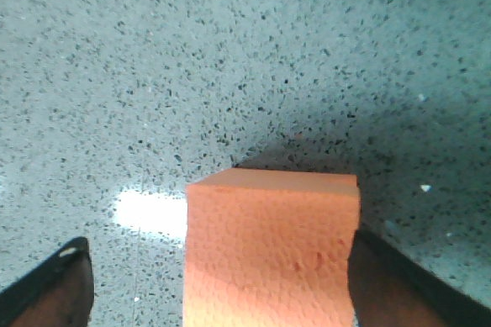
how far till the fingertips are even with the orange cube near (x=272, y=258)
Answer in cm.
Approximately 1.9 centimetres.
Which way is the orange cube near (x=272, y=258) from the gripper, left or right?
Right.
